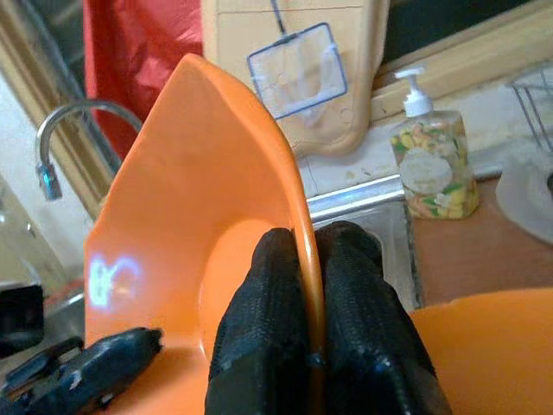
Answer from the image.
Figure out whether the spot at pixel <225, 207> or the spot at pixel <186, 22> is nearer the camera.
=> The spot at pixel <225, 207>.
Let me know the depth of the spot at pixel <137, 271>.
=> 217 millimetres.
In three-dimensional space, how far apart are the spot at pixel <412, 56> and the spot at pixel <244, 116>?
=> 534 millimetres.
